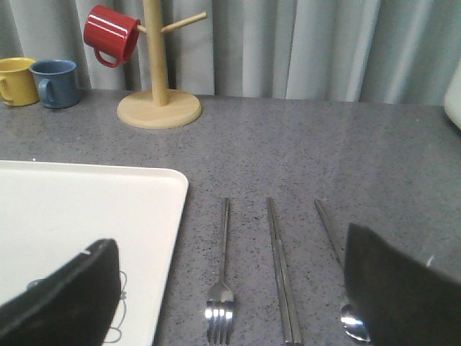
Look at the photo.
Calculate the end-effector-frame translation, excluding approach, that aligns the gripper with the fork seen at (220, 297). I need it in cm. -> left: 1.2 cm, down: 15.8 cm
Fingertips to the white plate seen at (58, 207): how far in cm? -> around 36.7 cm
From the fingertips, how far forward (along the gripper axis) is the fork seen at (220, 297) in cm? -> around 16.5 cm
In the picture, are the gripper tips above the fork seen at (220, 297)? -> yes
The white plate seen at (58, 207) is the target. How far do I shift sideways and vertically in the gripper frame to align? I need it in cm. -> left: 20.5 cm, down: 12.4 cm
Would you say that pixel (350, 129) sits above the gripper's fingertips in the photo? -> yes
